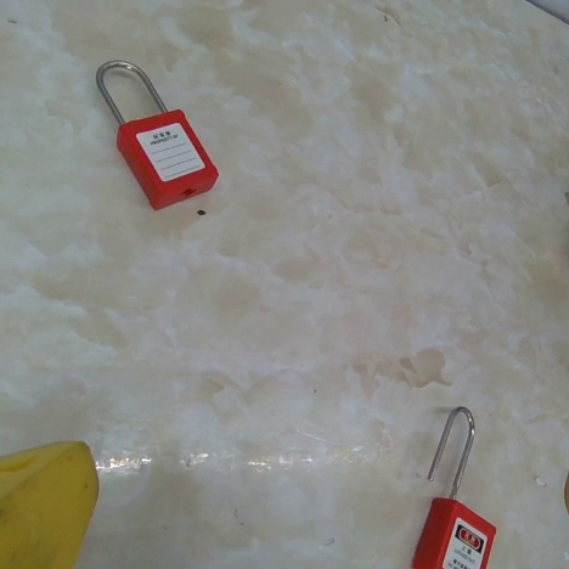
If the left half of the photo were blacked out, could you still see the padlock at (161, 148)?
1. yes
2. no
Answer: 2.
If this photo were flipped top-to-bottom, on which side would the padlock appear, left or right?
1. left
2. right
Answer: 1.
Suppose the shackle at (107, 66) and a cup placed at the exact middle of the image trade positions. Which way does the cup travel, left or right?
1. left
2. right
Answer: 1.
